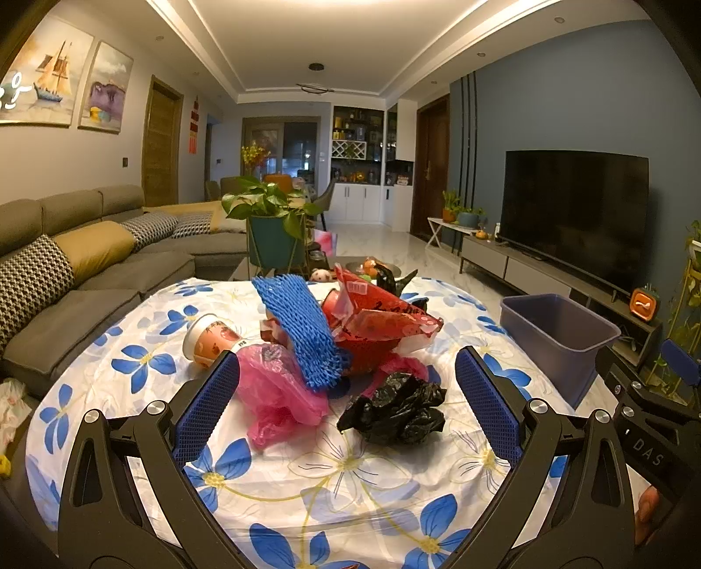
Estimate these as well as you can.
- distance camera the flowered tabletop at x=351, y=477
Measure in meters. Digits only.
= 0.186
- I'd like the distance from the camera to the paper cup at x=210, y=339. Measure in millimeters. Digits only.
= 272
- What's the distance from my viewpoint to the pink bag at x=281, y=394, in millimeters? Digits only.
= 223
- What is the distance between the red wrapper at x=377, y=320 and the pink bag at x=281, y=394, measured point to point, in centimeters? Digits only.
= 12.0
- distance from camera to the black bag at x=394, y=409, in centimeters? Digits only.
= 21.9
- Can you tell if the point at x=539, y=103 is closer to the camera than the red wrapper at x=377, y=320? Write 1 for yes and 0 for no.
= 0
